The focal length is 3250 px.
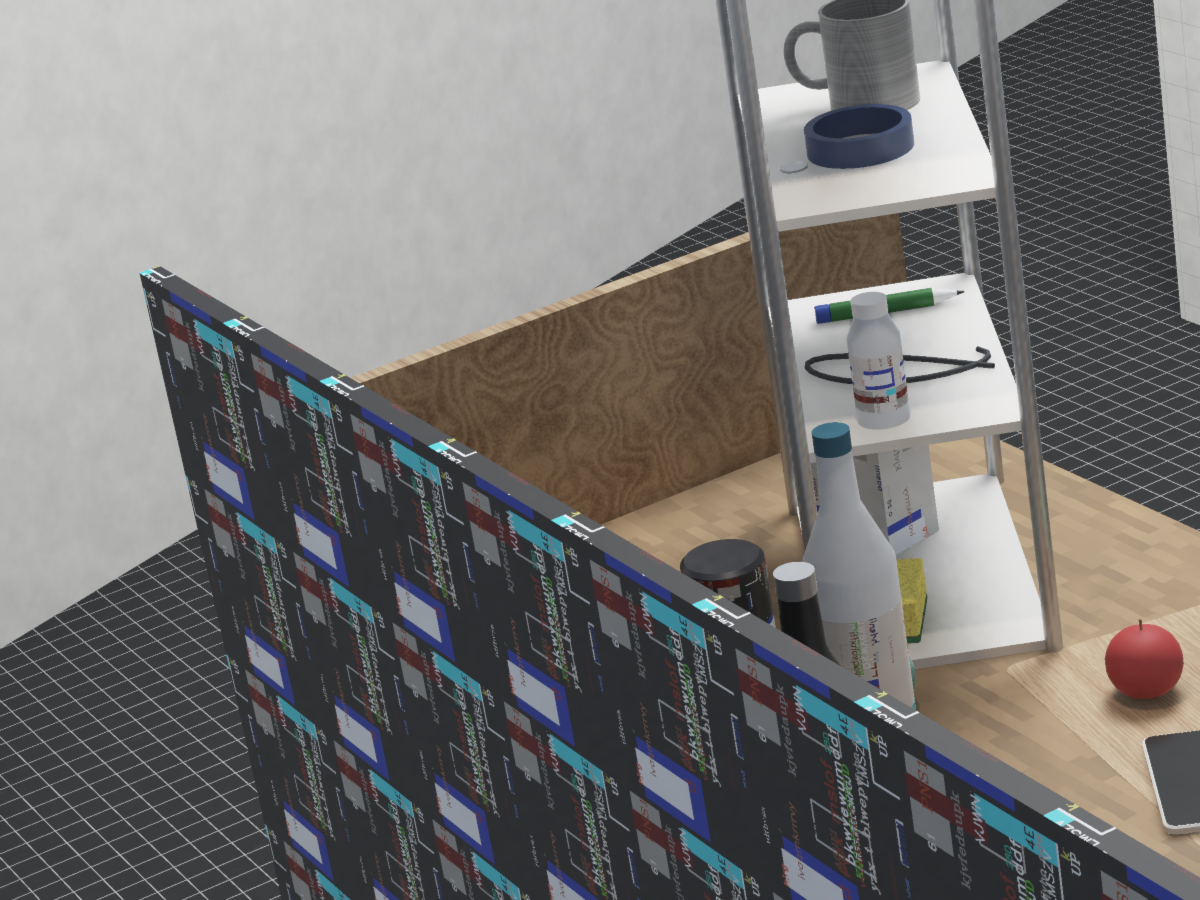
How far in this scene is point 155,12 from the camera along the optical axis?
4893 mm

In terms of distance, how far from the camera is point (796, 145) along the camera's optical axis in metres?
2.786

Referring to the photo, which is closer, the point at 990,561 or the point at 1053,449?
the point at 990,561

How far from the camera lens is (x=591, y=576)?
2229 millimetres

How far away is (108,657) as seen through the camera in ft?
15.600

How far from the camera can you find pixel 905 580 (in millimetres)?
2840

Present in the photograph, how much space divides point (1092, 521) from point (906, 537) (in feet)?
0.576

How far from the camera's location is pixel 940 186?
2.641 m

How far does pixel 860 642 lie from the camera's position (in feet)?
8.454

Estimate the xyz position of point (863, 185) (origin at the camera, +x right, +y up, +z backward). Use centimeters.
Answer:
(21.7, 21.8, -267.1)

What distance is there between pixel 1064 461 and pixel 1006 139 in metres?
2.308

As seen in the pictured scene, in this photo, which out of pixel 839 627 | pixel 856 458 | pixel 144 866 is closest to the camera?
pixel 839 627

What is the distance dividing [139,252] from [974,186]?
2.521 metres

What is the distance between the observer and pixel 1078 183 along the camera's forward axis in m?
5.914

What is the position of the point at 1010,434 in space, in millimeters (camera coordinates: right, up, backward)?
(630, 24, -4977)

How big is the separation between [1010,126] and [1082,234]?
62.1cm

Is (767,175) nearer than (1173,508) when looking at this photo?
Yes
